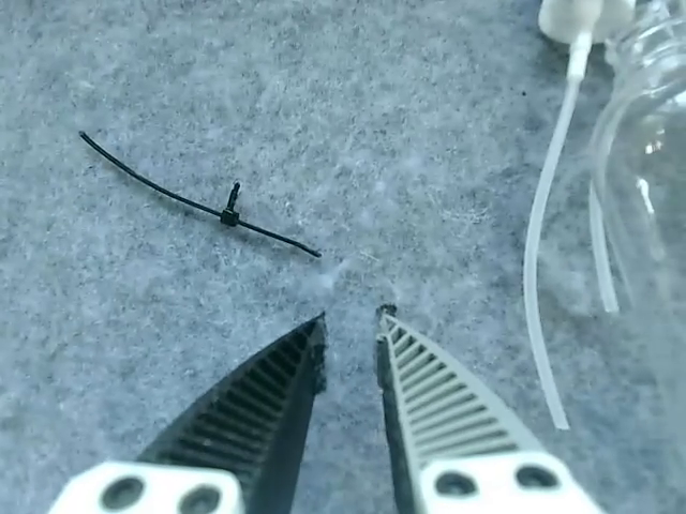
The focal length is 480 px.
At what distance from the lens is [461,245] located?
0.139m

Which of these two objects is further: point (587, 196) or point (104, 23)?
point (104, 23)

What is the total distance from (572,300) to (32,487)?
0.189m

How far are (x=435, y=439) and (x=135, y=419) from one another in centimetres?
11.5

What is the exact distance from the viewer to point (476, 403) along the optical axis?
97 mm

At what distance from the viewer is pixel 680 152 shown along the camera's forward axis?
0.126 m

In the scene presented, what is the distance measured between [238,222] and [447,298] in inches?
2.80

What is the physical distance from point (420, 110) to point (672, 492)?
12.0cm

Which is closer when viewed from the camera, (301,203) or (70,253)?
(301,203)

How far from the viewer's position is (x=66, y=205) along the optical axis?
0.185 m

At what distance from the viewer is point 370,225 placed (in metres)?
0.148

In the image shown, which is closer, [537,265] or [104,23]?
[537,265]

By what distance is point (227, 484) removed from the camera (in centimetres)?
7.4

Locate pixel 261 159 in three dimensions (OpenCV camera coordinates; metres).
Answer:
(-0.027, -0.033, 0.163)

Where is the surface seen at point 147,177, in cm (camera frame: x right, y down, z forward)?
(-7.1, -2.8, 17.6)

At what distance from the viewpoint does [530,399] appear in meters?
0.128

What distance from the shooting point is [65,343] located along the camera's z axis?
17.6 cm
